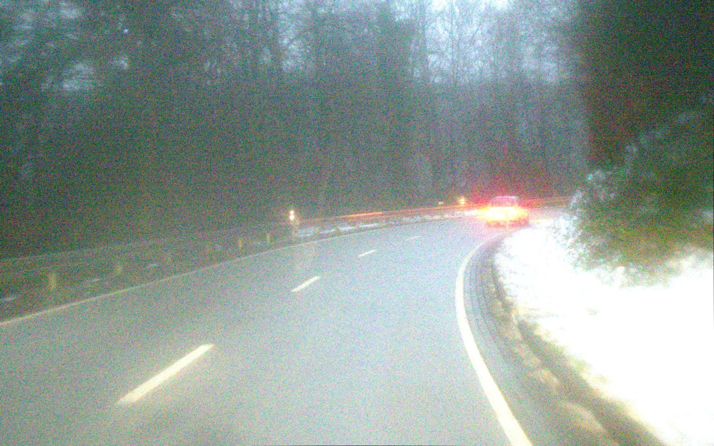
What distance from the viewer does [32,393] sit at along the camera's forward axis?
1043cm

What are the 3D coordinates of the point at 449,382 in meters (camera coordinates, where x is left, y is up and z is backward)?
(-0.84, -1.43, -11.19)

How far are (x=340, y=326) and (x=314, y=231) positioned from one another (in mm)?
28667

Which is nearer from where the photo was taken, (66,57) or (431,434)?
(431,434)

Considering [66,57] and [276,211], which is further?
[276,211]

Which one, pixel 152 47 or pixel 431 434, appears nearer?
pixel 431 434

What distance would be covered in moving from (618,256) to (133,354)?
51.2ft

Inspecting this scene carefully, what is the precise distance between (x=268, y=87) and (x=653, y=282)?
40.7m

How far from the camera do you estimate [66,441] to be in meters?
8.33

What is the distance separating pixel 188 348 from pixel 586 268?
15.1 meters

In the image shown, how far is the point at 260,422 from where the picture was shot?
9.20 meters

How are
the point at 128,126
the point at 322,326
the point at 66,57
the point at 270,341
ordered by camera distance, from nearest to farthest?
the point at 270,341 < the point at 322,326 < the point at 66,57 < the point at 128,126

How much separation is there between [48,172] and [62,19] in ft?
13.3

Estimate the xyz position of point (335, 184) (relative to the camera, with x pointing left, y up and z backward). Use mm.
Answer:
(946, 1722, -64561)

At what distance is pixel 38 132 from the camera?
3120 centimetres

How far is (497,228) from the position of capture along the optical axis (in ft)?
194

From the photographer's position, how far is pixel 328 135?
218 ft

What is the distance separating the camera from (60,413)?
31.4 feet

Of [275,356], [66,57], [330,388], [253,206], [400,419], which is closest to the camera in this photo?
[400,419]

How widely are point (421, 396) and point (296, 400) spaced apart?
3.50 feet

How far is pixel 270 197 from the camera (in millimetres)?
55027

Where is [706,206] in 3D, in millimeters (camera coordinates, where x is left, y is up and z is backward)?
(-5184, 176, -18761)

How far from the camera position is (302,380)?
37.1 ft
